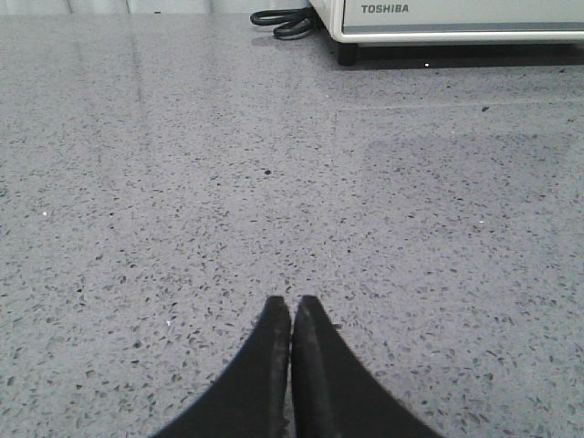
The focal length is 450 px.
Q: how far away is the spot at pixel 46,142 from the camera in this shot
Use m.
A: 0.287 m
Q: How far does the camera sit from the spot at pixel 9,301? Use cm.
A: 17.8 cm
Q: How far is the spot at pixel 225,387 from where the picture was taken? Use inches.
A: 2.8 in
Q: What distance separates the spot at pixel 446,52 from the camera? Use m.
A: 0.433 m
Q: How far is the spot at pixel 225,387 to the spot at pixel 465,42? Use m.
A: 0.383 m
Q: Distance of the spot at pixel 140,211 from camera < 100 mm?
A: no
